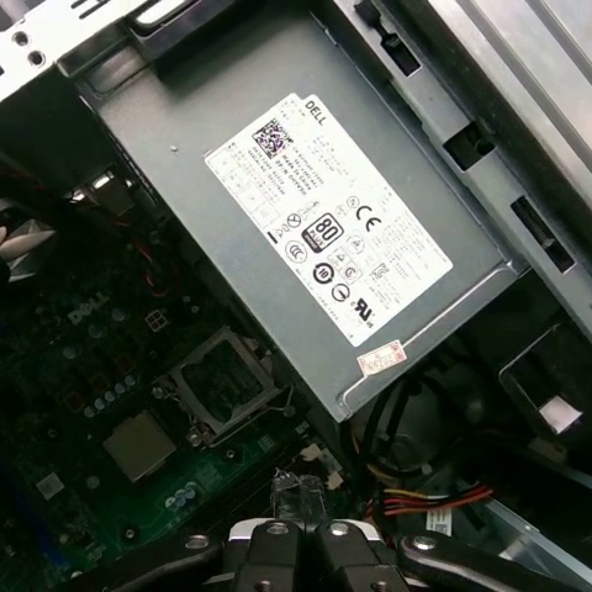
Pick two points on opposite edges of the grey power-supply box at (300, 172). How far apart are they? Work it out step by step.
Physical size ≈ 12.3 cm
Endpoints: (203, 48), (435, 344)
Size in pixels = sqrt((435 - 203)^2 + (344 - 48)^2) = 376 px
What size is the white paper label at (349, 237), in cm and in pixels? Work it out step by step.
Physical size ≈ 7.8 cm
Endpoints: (254, 121), (405, 306)
Size in pixels = sqrt((405 - 254)^2 + (306 - 121)^2) = 239 px
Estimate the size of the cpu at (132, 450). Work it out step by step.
Physical size ≈ 3.4 cm
Endpoints: (116, 463), (163, 428)
Size in pixels = sqrt((163 - 116)^2 + (463 - 428)^2) = 59 px
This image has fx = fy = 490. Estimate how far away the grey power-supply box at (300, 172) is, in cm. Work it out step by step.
Depth = focal length * physical size / size in pixels = 490 * 12.3 / 376 = 16.0 cm
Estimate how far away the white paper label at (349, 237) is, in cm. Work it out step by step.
Depth = focal length * physical size / size in pixels = 490 * 7.8 / 239 = 16.0 cm
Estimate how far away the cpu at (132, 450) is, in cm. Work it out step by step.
Depth = focal length * physical size / size in pixels = 490 * 3.4 / 59 = 28.2 cm
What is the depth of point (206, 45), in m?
0.158
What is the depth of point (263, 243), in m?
0.157
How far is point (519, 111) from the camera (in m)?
0.149
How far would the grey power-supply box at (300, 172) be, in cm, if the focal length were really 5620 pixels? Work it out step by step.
Depth = focal length * physical size / size in pixels = 5620 * 12.3 / 376 = 183.8 cm
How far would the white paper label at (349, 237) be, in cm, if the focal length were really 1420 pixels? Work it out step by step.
Depth = focal length * physical size / size in pixels = 1420 * 7.8 / 239 = 46.3 cm
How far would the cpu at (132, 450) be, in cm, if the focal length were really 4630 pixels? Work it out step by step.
Depth = focal length * physical size / size in pixels = 4630 * 3.4 / 59 = 266.8 cm
